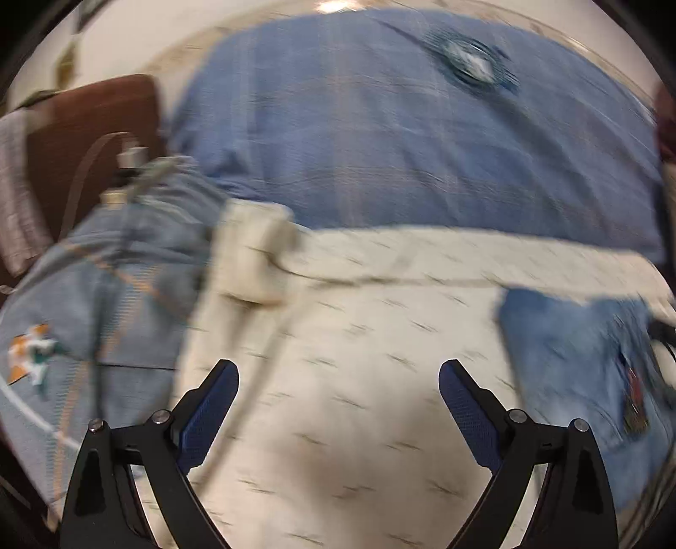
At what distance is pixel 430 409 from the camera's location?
0.589 feet

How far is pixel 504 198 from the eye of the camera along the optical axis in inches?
12.54

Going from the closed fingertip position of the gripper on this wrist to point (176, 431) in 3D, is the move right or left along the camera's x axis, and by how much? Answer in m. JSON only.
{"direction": "left", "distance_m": 0.050}

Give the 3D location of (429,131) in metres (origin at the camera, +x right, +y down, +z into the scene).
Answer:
(0.133, -0.230, 0.308)

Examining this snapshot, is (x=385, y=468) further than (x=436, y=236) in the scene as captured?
No

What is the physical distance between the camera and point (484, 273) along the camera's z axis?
282 millimetres

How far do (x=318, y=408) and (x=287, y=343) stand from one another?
0.259ft

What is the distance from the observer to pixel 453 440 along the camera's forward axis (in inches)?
6.13

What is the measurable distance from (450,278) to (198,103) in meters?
0.525

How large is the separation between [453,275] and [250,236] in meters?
0.239

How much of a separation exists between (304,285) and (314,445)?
0.179 metres

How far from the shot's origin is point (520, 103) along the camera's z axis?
0.251 meters

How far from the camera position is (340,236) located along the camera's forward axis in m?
0.370

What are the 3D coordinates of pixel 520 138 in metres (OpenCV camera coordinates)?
(0.286, -0.236, 0.276)

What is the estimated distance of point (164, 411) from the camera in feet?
0.225

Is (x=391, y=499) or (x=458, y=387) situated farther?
(x=391, y=499)

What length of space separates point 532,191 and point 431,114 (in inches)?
7.80

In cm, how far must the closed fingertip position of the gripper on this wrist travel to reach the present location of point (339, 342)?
11.6

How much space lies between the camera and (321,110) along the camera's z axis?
32.3 centimetres

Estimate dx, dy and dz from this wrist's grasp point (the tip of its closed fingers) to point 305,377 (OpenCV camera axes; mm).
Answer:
(-27, 41, 87)

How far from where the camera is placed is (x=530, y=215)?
31.7 cm

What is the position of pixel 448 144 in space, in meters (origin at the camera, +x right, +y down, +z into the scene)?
(0.162, -0.212, 0.309)

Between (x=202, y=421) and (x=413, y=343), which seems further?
(x=413, y=343)

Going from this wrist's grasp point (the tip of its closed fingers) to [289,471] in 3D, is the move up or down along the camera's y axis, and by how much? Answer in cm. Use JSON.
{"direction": "down", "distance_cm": 9.7}

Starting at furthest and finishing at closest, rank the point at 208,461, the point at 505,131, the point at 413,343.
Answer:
the point at 505,131 → the point at 413,343 → the point at 208,461

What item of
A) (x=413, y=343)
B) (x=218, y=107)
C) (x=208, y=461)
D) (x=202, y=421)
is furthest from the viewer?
(x=218, y=107)

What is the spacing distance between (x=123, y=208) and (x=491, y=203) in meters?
0.558
